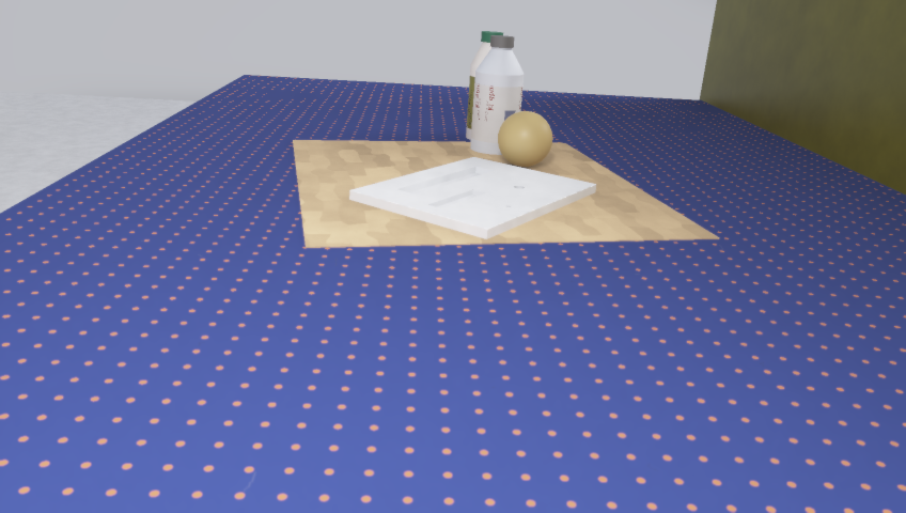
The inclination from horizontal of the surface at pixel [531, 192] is 0 deg.
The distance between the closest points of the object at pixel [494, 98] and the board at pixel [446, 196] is 0.066m.
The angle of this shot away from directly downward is 69 deg.
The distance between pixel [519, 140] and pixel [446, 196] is 0.178m.
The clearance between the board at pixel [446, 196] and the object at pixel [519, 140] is 0.016m.
